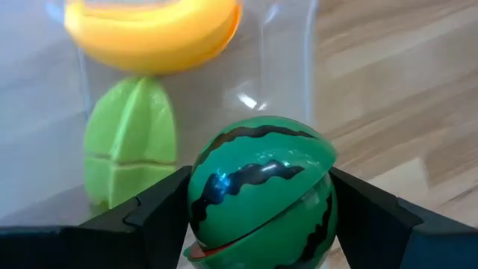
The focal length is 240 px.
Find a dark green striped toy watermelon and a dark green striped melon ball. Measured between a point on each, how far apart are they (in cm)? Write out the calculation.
Dark green striped toy watermelon: pixel (263, 200), depth ≈ 7.0 cm
Dark green striped melon ball: pixel (266, 160), depth ≈ 7.3 cm
Gap in the image plane ≈ 1.1 cm
Depth gap = 7.3 − 7.0 = 0.3 cm
Total distance = √(gap in the image plane² + depth gap²) = √(1.1² + 0.3²) = 1.1 cm
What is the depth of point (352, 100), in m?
0.183
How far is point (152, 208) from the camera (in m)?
0.066
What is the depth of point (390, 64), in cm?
18.4
